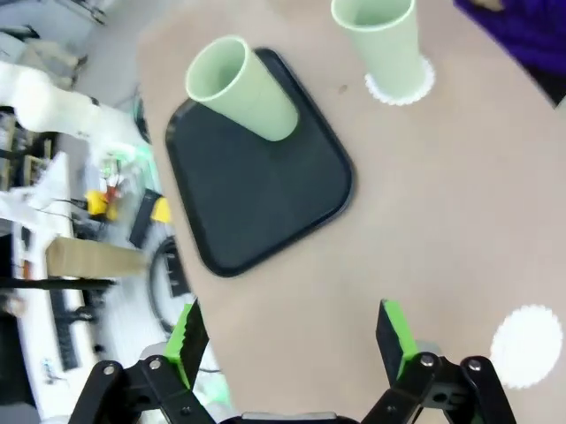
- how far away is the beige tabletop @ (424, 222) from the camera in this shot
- Roughly 35.8 cm
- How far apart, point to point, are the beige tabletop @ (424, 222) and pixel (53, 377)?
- Roughly 112.6 cm
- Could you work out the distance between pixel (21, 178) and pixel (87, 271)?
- Roughly 262.6 cm
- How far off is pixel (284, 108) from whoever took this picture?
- Roughly 41.1 cm
